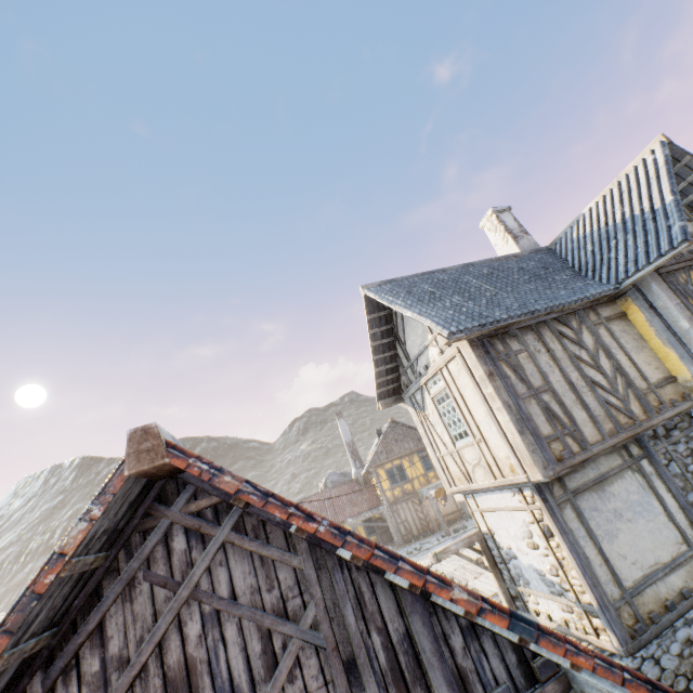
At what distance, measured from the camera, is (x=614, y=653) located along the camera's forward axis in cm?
604

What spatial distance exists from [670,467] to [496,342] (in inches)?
187

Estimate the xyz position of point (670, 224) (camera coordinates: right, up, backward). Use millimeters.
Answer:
(6968, 2617, -7445)

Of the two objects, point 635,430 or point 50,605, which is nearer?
point 50,605

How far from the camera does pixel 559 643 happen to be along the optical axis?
249 cm

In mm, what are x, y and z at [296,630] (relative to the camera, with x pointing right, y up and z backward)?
(-400, -2261, -2756)

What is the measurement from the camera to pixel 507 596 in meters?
8.46

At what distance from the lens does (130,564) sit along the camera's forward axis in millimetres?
2746

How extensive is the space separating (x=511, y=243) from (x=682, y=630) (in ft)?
35.7

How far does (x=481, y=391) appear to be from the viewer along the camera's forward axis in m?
7.34

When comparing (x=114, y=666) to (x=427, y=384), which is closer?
(x=114, y=666)

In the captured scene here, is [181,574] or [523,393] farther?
[523,393]

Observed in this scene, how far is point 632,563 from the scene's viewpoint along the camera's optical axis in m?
6.54

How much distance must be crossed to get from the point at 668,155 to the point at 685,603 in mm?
9669

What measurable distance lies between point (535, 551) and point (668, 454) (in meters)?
3.76

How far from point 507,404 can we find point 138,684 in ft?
21.6

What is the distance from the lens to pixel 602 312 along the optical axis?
851 cm

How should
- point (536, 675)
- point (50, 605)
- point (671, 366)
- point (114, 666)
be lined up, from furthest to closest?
point (671, 366) → point (536, 675) → point (114, 666) → point (50, 605)

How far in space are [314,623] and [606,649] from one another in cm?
671

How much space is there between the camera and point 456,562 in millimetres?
16469

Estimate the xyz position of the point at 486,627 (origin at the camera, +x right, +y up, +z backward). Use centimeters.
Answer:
(121, -243, -300)

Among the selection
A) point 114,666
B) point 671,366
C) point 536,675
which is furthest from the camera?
point 671,366

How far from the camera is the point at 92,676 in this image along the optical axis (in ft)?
8.07
